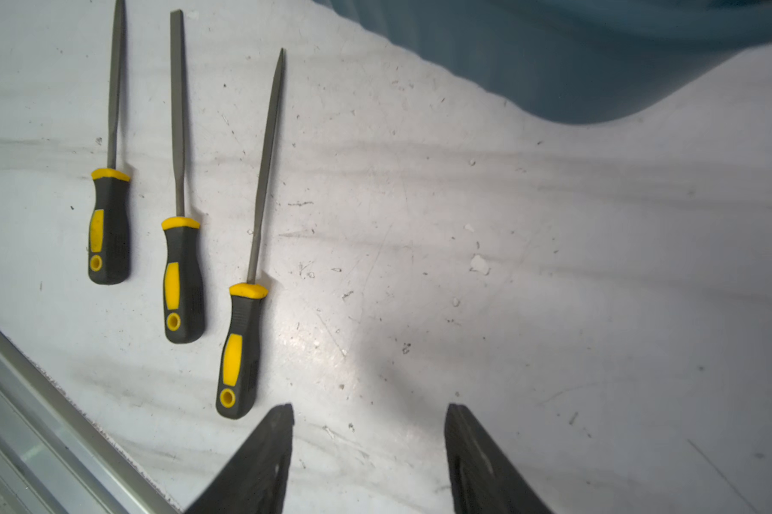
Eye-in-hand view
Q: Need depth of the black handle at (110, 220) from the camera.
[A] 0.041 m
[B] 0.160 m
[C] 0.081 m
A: B
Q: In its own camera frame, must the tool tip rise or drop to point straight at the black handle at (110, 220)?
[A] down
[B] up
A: B
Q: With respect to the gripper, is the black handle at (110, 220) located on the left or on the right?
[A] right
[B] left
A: B
